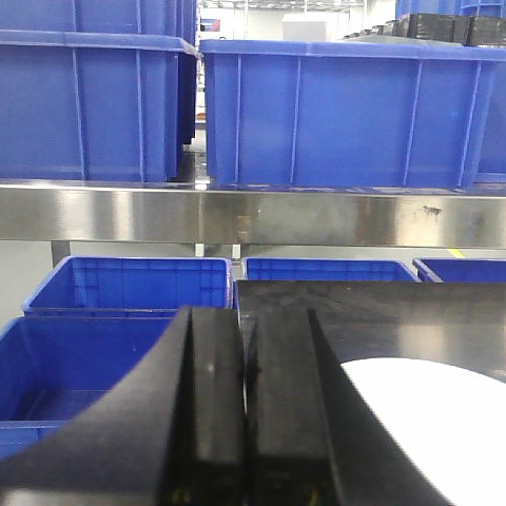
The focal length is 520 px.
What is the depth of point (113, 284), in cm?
121.8
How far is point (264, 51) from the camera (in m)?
0.552
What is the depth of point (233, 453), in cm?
8.0
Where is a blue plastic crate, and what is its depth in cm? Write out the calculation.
Location: (303, 113)
Opposite edges: (207, 112), (485, 117)
Size in the image = √((485 − 207)² + (117 − 112)²) = 278 px
True size ≈ 32.6 cm
Distance = focal length × true size / size in the image = 520 × 32.6 / 278 = 61.0 cm
